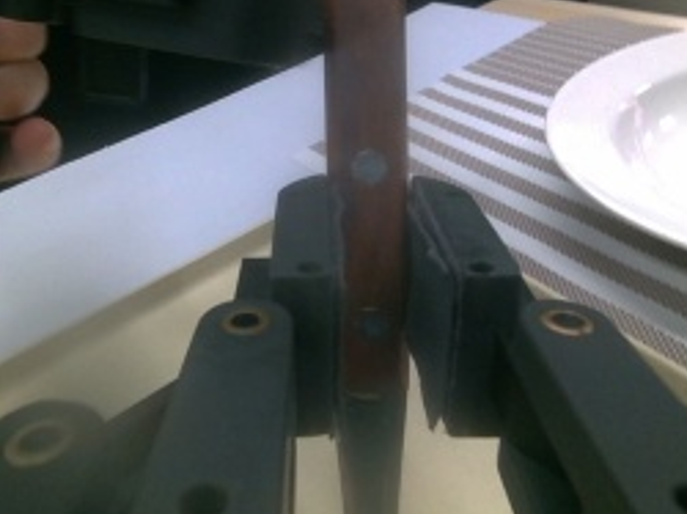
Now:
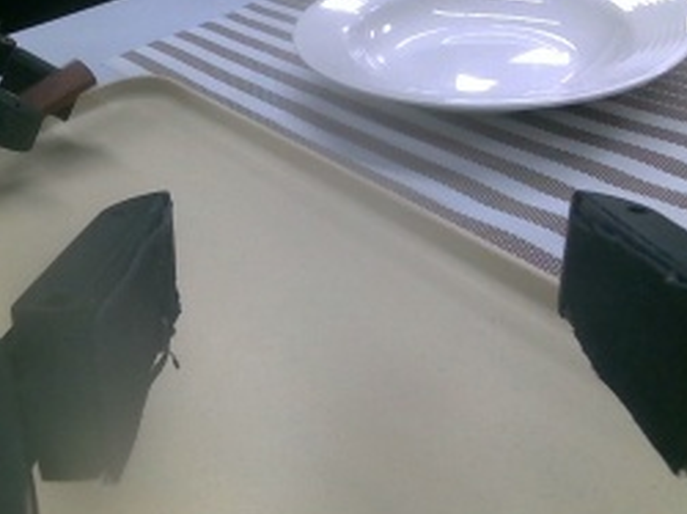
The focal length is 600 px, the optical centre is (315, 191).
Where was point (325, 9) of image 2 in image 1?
[582, 93]
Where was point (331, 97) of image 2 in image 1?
[604, 223]
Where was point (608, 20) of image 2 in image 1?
out of view
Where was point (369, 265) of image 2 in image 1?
out of view
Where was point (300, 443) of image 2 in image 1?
out of view
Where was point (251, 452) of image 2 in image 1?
out of view
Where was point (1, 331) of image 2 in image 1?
out of view
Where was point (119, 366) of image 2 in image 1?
on the gripper
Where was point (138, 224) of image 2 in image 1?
on the gripper
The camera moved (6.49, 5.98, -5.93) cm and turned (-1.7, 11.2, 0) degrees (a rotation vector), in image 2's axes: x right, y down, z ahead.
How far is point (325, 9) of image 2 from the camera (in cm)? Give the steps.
Same point in image 1: (582, 93)
Lens distortion: small
Corrected for the turn = (582, 93) rotated by (1.7, -11.2, 0) degrees = (452, 81)
Disparity in x = 452 - 325 = 127 px
Pixels from centre = 452 - 315 = 137 px
Depth = (focal length × move right - pixels from centre × move ahead) / disparity = (600 × 6.49 - 137 × (-5.93)) / 127 = (3894 - (-812.41)) / 127 = 4706.41 / 127 = 37.1 cm
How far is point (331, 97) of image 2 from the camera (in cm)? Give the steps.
Same point in image 1: (604, 223)
Lens distortion: small
Corrected for the turn = (604, 223) rotated by (1.7, -11.2, 0) degrees = (470, 204)
Disparity in x = 470 - 331 = 139 px
Pixels from centre = 470 - 315 = 155 px
Depth = (focal length × move right - pixels from centre × move ahead) / disparity = (600 × 6.49 - 155 × (-5.93)) / 139 = (3894 - (-919.15)) / 139 = 4813.15 / 139 = 34.6 cm
